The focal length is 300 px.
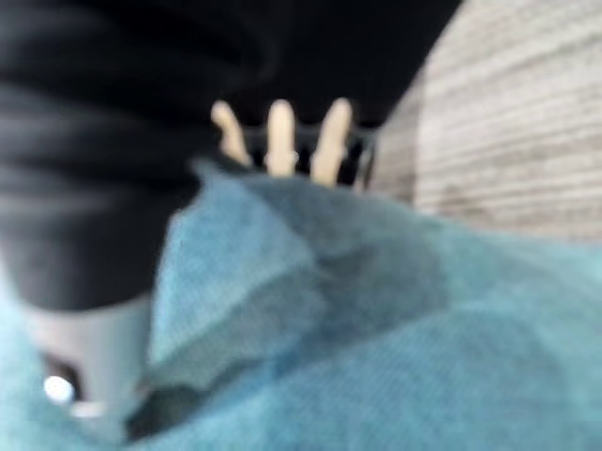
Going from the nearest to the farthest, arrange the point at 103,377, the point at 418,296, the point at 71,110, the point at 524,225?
1. the point at 71,110
2. the point at 103,377
3. the point at 418,296
4. the point at 524,225

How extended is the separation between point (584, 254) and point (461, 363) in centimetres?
8.7

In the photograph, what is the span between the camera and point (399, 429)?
0.068 metres

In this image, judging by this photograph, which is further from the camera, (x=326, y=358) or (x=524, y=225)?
(x=524, y=225)

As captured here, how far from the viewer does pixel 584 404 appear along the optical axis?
0.227ft

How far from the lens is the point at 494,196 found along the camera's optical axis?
0.774 feet

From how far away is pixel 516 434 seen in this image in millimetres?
66

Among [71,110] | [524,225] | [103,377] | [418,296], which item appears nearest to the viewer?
[71,110]

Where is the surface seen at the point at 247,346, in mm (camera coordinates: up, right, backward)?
(-29, -10, -80)

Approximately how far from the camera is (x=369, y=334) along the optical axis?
0.262 ft

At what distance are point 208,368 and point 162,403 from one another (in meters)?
0.014

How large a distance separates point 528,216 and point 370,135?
179 millimetres

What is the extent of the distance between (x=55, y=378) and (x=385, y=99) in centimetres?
11.0

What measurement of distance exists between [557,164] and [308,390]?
0.818ft

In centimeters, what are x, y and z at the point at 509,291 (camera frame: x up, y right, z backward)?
(-1.6, 6.7, -9.0)

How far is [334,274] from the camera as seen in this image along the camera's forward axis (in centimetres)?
8.7

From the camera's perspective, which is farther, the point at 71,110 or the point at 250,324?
the point at 250,324

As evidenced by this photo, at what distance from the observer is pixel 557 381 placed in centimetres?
7.2

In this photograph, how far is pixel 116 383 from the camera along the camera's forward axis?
6.7 cm

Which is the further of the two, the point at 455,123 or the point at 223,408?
the point at 455,123

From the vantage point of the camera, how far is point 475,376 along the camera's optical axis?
73 millimetres

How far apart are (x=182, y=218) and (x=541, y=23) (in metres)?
0.335

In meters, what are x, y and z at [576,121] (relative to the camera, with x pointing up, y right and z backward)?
(0.084, 0.205, -0.208)
